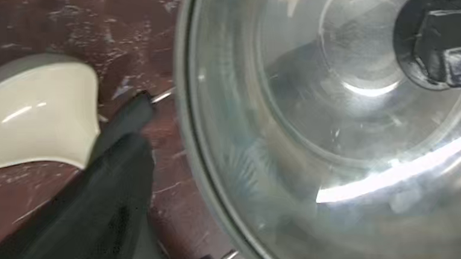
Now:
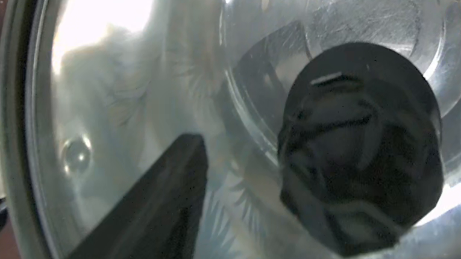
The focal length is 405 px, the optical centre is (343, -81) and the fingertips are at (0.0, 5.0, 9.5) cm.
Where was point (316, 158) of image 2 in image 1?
[442, 25]
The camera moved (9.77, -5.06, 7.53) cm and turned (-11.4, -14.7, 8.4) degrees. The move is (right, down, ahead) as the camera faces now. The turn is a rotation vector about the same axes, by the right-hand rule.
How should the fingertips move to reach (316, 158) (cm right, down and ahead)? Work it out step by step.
Match in image 1: (442, 25)
Lens distortion: small
Without the rotation = (442, 25) rotated by (11.4, 14.7, -8.4) degrees = (567, -76)
Shift in x = 567 - 316 = 251 px
Pixels from centre = 567 - 343 = 224 px
Depth = (focal length * move right - pixels from centre * move ahead) / shift = (405 * 9.77 - 224 * 7.53) / 251 = (3956.85 - 1686.72) / 251 = 2270.13 / 251 = 9.0 cm
Right of the camera ≈ -0.6 cm
Down from the camera ≈ 5.0 cm
Offset = (right, down, depth) - fingertips = (-0.6, 5.0, 9.0) - (0.0, 5.0, 9.5) = (-0.6, 0.0, -0.5) cm
Between the fingers? yes
